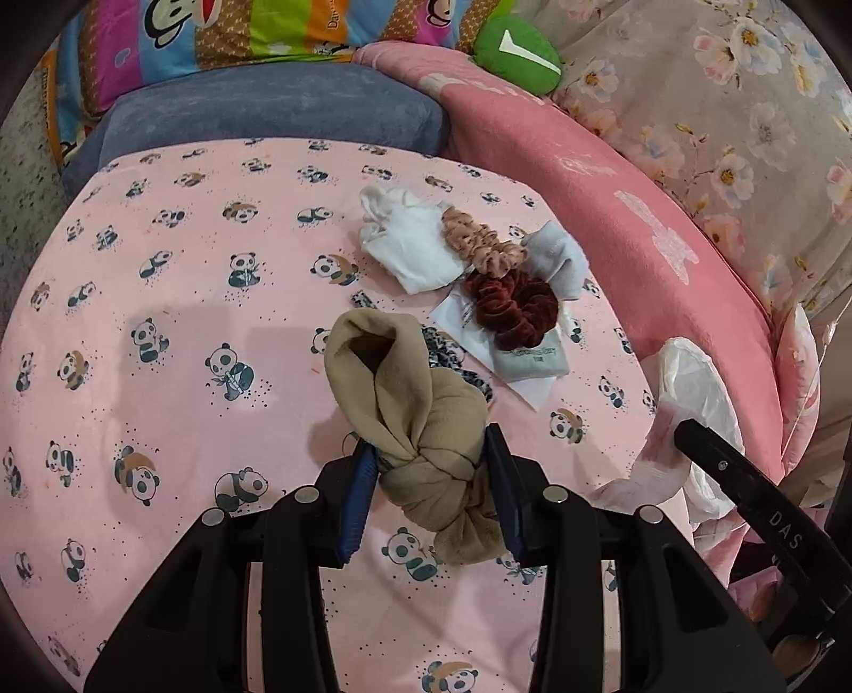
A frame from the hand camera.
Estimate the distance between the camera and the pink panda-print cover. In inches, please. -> roughly 6.8in
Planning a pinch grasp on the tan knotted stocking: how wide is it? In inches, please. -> roughly 1.7in
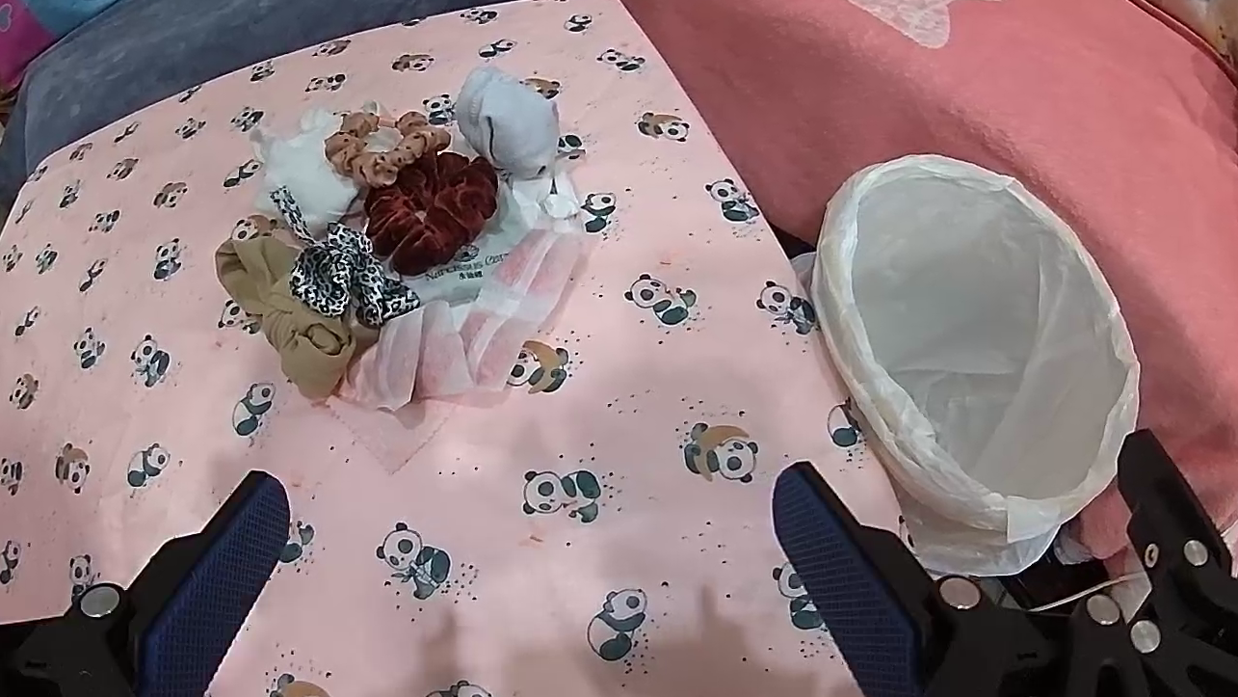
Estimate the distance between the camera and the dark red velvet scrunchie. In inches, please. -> roughly 11.8in
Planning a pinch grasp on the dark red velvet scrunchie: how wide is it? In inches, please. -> roughly 3.1in
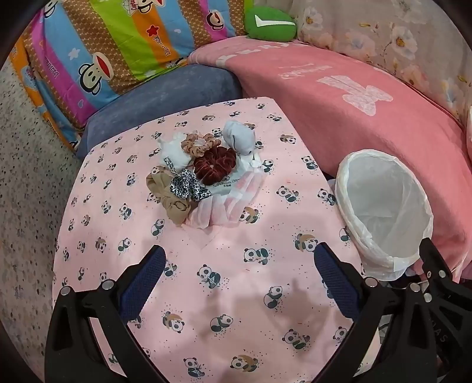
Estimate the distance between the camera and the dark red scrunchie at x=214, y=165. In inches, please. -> roughly 11.4in
